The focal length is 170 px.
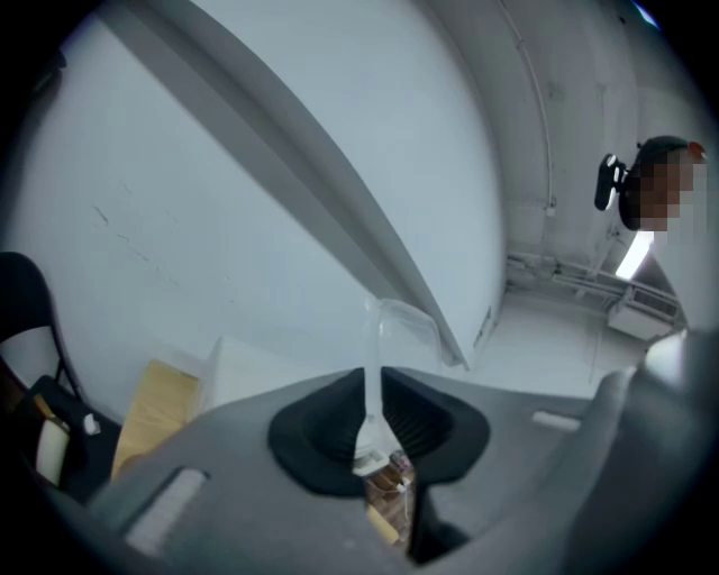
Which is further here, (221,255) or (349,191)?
(349,191)

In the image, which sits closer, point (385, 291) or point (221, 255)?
point (221, 255)

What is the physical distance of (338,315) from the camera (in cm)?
73.5

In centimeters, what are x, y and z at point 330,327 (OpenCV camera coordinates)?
(-14.8, 18.2, 72.1)

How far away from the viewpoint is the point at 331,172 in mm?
466

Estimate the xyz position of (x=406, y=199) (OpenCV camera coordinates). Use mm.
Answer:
(143, -301, 541)

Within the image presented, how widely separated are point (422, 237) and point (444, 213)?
0.613ft

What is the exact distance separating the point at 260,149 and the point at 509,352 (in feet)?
10.638

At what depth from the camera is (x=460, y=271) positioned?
913 mm

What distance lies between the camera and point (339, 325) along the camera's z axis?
0.750 meters

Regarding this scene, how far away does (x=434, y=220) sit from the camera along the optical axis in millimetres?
659

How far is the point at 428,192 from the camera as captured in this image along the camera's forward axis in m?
0.592

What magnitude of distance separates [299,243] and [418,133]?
0.586 meters

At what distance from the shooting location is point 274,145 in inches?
16.01

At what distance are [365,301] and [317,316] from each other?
0.252m

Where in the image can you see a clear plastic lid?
(396, 327)

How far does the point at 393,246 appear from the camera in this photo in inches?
25.27

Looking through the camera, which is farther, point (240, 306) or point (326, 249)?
point (326, 249)
